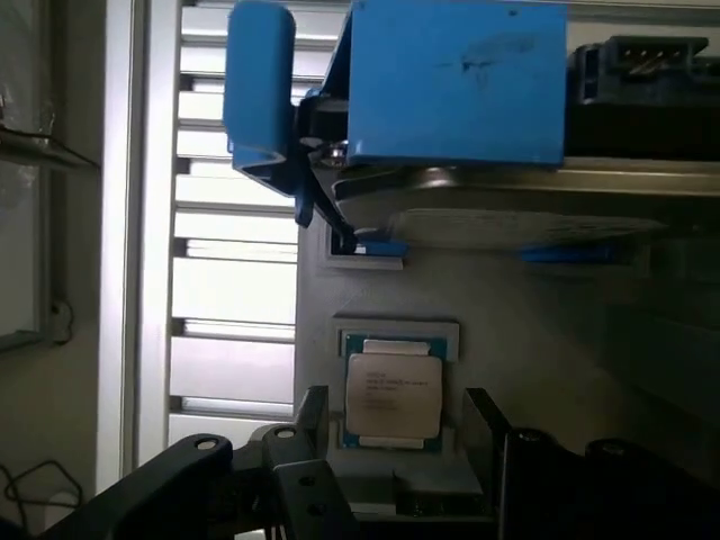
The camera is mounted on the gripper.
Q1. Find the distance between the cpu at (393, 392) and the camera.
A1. 19.7 centimetres

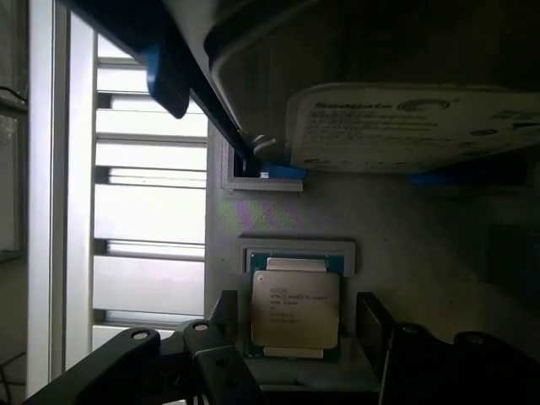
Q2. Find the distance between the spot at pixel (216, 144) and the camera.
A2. 17.0 centimetres

